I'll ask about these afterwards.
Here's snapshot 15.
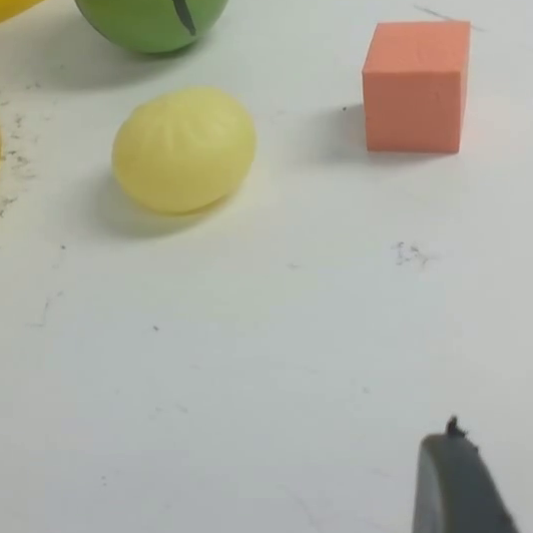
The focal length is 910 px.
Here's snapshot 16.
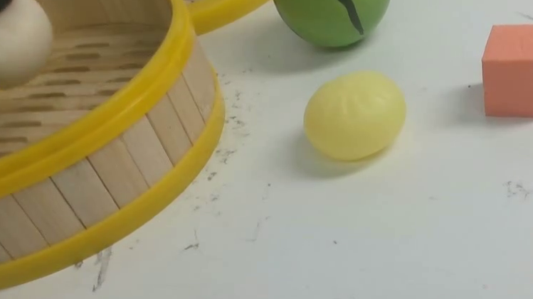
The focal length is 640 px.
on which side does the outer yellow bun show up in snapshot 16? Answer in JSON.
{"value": "right"}
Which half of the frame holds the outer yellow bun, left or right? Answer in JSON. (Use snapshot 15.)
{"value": "left"}
